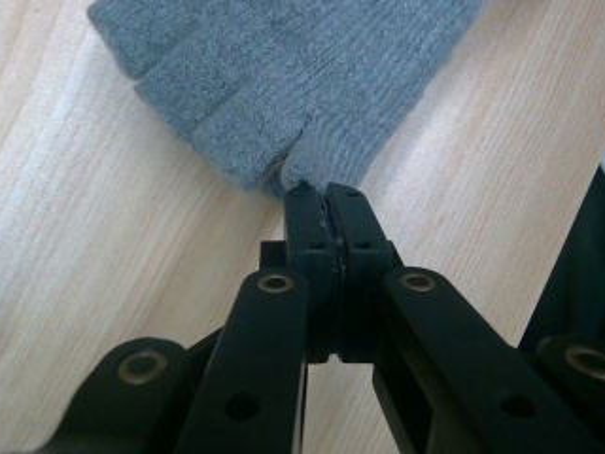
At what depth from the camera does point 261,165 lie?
115mm

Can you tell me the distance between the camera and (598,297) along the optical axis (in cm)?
18.5

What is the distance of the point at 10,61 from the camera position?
0.456 feet

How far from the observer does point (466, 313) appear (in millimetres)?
69

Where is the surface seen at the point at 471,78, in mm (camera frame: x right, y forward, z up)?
(68, 166, 60)

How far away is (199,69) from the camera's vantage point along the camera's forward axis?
109 mm

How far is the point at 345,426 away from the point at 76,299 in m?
0.11

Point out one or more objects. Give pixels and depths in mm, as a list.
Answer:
- grey glove [290, 78]: 118 mm

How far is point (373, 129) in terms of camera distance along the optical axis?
0.13 metres

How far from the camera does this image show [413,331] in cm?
6.5

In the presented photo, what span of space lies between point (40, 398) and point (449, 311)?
5.59 inches

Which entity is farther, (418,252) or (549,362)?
(418,252)

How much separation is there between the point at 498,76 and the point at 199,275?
14.2cm

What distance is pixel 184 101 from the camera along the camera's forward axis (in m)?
0.11

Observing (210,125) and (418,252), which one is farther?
(418,252)

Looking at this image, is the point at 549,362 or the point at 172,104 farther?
the point at 172,104

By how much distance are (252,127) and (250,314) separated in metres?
0.06

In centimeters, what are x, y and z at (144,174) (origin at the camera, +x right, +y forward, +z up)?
(-5.7, 14.6, 1.9)
